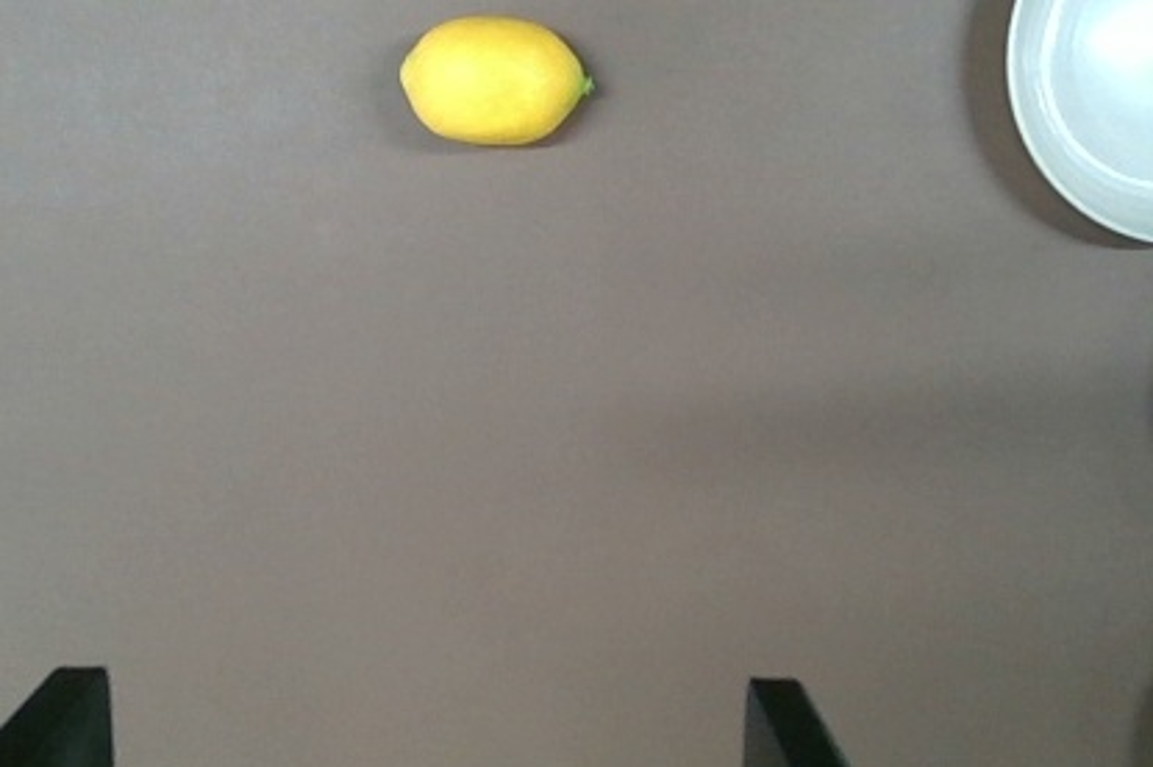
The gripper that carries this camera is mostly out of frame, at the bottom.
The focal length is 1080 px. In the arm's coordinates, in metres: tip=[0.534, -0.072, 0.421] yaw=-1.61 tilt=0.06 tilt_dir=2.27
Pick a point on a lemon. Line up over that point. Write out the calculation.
Lemon: pixel (484, 76)
Spot straight below the gripper: (515, 335)
Gap right in the image ≈ -0.009 m
Gap up in the image ≈ 0.132 m
Image right, in the arm's axes = (cos(yaw), sin(yaw)) = (cos(-1.61), sin(-1.61)) = (-0.039, -0.999)
Image up, in the arm's axes = (-sin(yaw), cos(yaw)) = (0.999, -0.039)
Move = gap right × image right + gap up × image up = -0.009 × (-0.039, -0.999) + 0.132 × (0.999, -0.039) = (0.132, 0.004) m
Target = tip + move = (0.534, -0.072) + (0.132, 0.004) = (0.666, -0.068) m
Length of the move = √(0.132² + 0.004²) = 0.132 m
Lined up already (within 0.02 m)? 0.132 ≥ 0.02, so no
